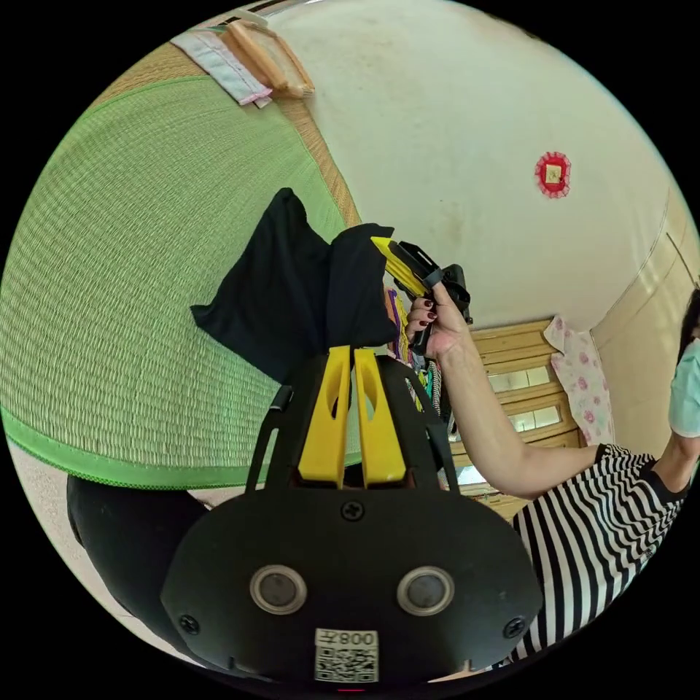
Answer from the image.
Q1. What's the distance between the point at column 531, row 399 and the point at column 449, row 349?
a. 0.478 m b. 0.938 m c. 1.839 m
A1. c

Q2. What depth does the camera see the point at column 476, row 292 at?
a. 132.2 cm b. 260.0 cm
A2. a

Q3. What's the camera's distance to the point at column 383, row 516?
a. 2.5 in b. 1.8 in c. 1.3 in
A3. b

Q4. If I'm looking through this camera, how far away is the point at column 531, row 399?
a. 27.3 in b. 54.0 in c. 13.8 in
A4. b

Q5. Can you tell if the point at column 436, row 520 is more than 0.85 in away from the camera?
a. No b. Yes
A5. b

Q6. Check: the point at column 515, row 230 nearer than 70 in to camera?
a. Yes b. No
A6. a

